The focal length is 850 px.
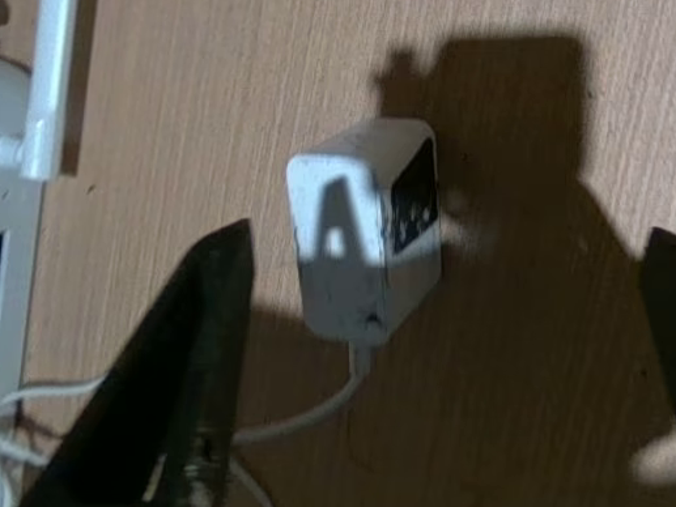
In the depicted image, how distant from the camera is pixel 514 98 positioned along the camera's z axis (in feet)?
0.812

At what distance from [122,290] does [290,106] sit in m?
0.096

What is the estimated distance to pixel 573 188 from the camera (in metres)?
0.241

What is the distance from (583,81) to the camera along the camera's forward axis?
0.783 ft

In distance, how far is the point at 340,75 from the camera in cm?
27.2

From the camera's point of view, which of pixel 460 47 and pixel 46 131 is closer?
pixel 460 47

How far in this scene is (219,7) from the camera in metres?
0.290

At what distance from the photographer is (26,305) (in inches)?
13.29

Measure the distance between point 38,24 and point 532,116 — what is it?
0.180 metres

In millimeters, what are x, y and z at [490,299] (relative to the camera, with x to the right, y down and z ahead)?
(47, 14, 254)

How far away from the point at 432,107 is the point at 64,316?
16.5cm

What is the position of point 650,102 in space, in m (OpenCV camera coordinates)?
(0.086, -0.041, 0.231)

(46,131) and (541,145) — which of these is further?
(46,131)

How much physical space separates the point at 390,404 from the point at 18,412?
163 mm

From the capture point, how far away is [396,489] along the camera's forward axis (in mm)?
271

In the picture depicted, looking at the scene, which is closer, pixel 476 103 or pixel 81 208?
pixel 476 103

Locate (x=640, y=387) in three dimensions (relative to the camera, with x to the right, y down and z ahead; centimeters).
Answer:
(8.6, 3.8, 23.6)

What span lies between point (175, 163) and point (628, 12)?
0.157m

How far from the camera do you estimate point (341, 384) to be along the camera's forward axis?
0.277 meters

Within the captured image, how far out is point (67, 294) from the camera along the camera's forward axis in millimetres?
328
